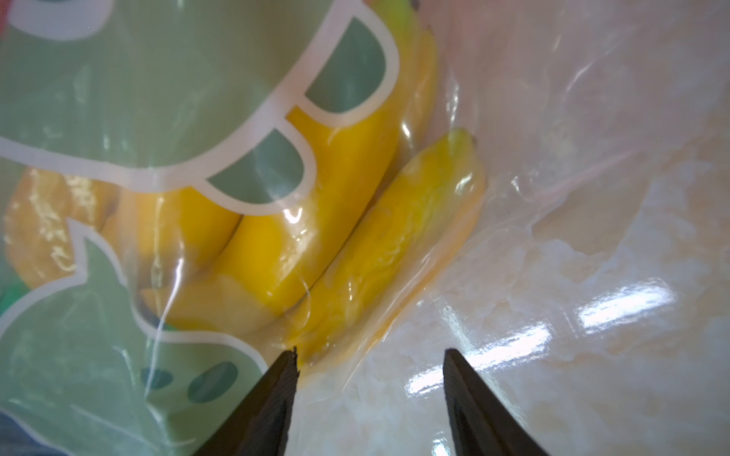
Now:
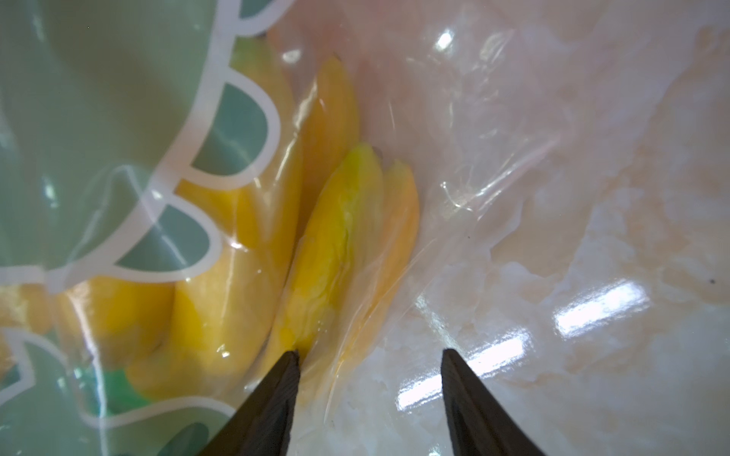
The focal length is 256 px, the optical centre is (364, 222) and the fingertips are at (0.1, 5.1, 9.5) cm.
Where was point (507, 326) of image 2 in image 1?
[545, 305]
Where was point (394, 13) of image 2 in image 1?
out of view
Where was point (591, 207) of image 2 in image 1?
[649, 181]
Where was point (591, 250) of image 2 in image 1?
[645, 228]
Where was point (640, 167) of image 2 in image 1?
[709, 138]
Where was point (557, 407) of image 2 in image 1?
[593, 389]
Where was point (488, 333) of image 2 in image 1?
[524, 311]
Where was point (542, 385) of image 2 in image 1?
[579, 365]
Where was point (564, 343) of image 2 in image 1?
[607, 323]
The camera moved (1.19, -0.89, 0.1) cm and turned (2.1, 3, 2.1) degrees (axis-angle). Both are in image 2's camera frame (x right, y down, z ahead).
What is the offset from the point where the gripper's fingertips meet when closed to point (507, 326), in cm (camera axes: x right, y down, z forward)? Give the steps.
In image 1: (545, 305)
Lens distortion: small
With the camera's turn undone = (545, 305) rotated by (-2.1, -3, -2.1) degrees = (531, 306)
Parallax in x = 531 - 507 = 24 px
Pixels from centre = 531 - 364 = 167 px
Depth = (focal length * move right - pixels from centre * move ahead) / parallax = (256 * 1.19 - 167 * 0.1) / 24 = (304.64 - 16.7) / 24 = 287.94 / 24 = 12.0 cm
Right of the camera ≈ 6.7 cm
Down from the camera ≈ 4.6 cm
Offset = (right, down, depth) - fingertips = (6.7, 4.6, 12.0) - (0.1, 5.1, 9.5) = (6.6, -0.5, 2.5) cm
Would the fingertips close on that exact spot? no
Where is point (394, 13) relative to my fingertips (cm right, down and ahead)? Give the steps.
In image 1: out of view, so can't triangulate
Depth by eye ≈ 12.6 cm
Right of the camera ≈ 1.5 cm
Down from the camera ≈ -9.6 cm
Offset = (right, down, depth) - fingertips = (1.5, -9.6, 12.6) - (0.1, 5.1, 9.5) = (1.4, -14.7, 3.1) cm
Would the fingertips close on that exact spot? no
